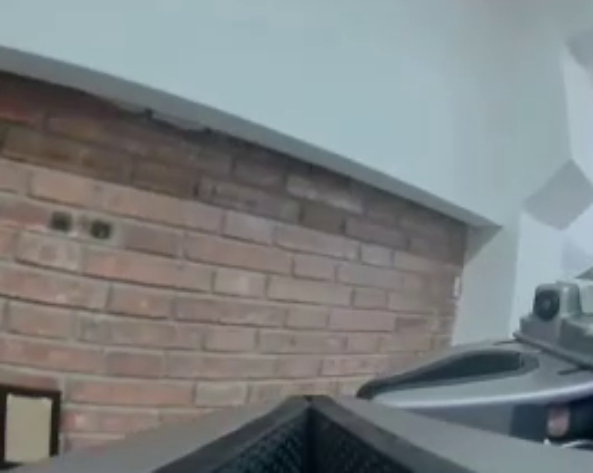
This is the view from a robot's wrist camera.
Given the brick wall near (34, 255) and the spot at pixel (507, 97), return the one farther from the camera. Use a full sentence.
Out of the brick wall near (34, 255) and the spot at pixel (507, 97), the one further from the camera is the spot at pixel (507, 97).
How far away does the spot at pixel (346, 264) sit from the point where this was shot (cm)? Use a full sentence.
Seen from the camera, the spot at pixel (346, 264) lies at a depth of 83.1cm.
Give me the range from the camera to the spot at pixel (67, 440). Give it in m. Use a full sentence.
Seen from the camera, the spot at pixel (67, 440) lies at a depth of 0.508m.
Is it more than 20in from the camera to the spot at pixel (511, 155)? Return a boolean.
True
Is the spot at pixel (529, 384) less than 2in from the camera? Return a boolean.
False
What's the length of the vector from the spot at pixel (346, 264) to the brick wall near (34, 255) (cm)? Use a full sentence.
Measured point to point, the spot at pixel (346, 264) and the brick wall near (34, 255) are 66.8cm apart.
